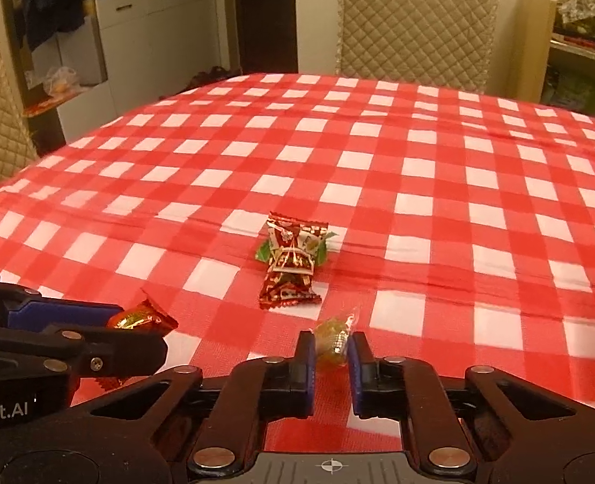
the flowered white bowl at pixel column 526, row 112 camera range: not found
depth to the point at column 581, row 4: 719 mm
